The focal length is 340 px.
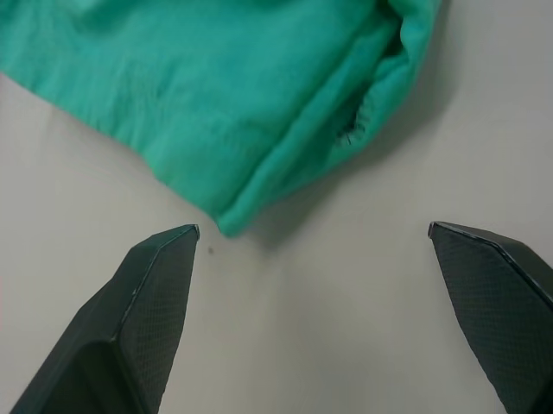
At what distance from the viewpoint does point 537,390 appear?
0.061 m

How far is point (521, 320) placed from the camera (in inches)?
2.53

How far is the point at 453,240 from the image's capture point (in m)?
0.087

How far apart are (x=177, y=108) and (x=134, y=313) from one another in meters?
0.073

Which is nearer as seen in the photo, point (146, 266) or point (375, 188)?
point (146, 266)

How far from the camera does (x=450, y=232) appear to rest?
8.8 cm

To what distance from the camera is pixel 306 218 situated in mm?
129

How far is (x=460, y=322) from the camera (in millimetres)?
84

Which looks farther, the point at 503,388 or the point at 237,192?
the point at 237,192

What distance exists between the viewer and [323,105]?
9.7 centimetres

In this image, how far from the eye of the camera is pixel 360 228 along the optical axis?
115 mm

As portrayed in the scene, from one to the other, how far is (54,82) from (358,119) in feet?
0.451

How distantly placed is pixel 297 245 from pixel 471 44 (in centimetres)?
8.6

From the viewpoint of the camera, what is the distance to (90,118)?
13.7 centimetres

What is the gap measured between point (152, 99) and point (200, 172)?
0.034 meters

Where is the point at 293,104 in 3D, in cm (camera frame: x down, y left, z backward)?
(-2.9, -0.5, -9.8)

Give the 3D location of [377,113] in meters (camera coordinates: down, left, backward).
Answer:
(-0.027, -0.029, -0.098)

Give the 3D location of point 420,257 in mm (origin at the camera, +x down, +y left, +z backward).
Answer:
(16, -44, -103)

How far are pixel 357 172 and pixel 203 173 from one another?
0.169 feet

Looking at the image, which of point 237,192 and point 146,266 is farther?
point 237,192
